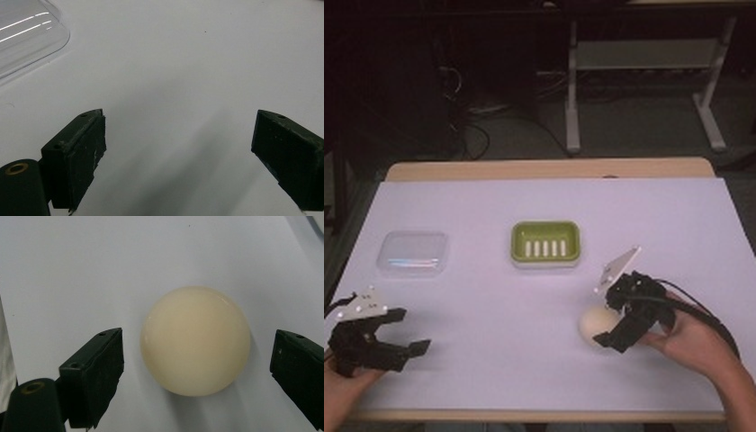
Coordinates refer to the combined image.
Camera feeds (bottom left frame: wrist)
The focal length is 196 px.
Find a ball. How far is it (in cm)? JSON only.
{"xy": [194, 339], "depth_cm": 10.9}
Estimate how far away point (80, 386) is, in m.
0.06
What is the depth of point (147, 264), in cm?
15.5
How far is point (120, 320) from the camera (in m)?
0.15
